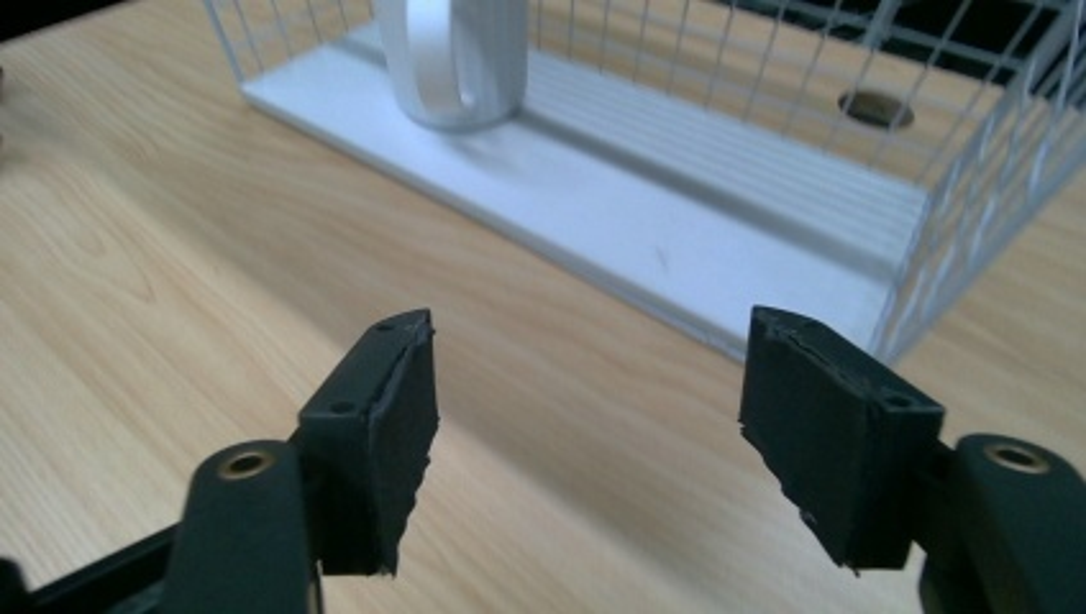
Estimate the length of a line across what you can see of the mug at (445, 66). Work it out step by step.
True span ≈ 7.7 cm
Edges: (388, 66), (526, 66)
Apparent span = 526 - 388 = 138 px
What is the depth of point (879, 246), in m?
0.276
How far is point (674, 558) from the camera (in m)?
0.196
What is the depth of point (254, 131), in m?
0.351
